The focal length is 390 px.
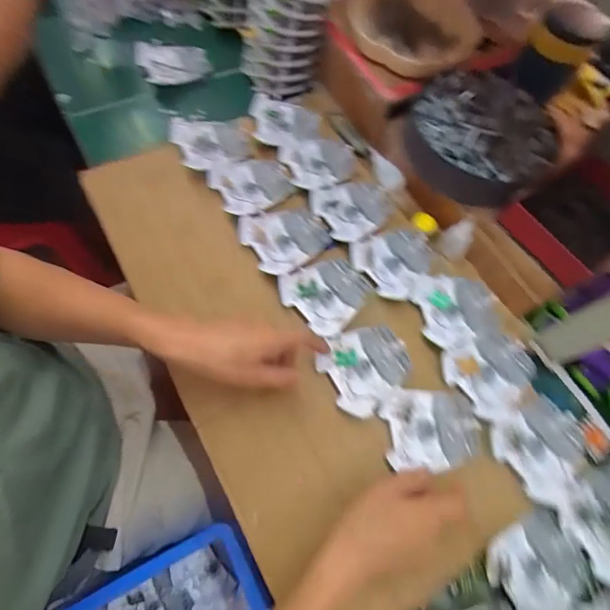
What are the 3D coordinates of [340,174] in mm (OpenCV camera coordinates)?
(55, -199, 599)

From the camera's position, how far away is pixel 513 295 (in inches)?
21.47

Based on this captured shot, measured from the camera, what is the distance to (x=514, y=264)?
0.53 meters

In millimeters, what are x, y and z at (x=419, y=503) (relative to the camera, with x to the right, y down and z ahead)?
(108, 188, 373)

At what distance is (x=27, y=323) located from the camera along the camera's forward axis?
1.286ft

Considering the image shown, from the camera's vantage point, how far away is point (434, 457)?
45.5 centimetres

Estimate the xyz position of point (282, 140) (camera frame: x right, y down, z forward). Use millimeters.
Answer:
(-35, -256, 613)

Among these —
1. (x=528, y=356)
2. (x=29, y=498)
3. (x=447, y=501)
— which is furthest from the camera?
(x=528, y=356)

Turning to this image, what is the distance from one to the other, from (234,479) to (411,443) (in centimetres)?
20.5

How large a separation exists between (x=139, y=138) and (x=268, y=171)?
0.25 m

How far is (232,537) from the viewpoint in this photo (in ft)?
1.52

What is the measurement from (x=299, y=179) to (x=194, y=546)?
0.49 metres

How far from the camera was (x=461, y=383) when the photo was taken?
0.48m

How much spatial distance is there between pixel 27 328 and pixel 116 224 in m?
0.21

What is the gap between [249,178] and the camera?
1.917ft

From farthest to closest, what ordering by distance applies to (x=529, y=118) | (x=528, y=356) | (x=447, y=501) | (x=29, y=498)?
1. (x=529, y=118)
2. (x=528, y=356)
3. (x=447, y=501)
4. (x=29, y=498)

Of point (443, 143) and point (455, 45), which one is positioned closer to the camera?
point (443, 143)

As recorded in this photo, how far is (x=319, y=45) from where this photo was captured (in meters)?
0.62

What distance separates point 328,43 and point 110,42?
393 millimetres

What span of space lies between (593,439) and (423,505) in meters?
0.27

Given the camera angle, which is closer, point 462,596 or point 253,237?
point 462,596

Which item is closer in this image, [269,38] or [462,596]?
[462,596]

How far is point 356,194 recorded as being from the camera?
1.928 feet
